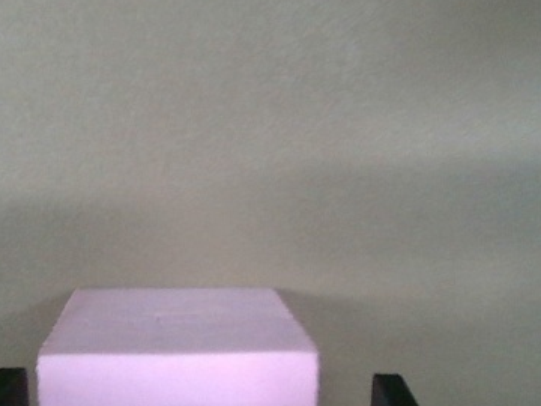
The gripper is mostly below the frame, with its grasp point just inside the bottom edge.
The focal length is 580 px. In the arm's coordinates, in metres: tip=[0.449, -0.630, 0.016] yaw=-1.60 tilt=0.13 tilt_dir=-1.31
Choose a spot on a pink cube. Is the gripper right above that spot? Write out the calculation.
Pink cube: pixel (181, 379)
Going straight down, the gripper lands at: (201, 402)
Offset right in the picture ~ -0.007 m
Offset up in the picture ~ 0.022 m
Picture right, in the arm's axes = (cos(yaw), sin(yaw)) = (cos(-1.60), sin(-1.60)) = (-0.029, -1.000)
Picture up, in the arm's axes = (-sin(yaw), cos(yaw)) = (1.000, -0.029)
Move = offset right * picture right + offset up * picture up = -0.007 * (-0.029, -1.000) + 0.022 * (1.000, -0.029) = (0.022, 0.006) m
New position = tip + move = (0.449, -0.630) + (0.022, 0.006) = (0.471, -0.624) m
Length of the move = sqrt(0.022**2 + 0.006**2) = 0.023 m
Lined up (within 0.02 m)? 0.023 >= 0.02, so no
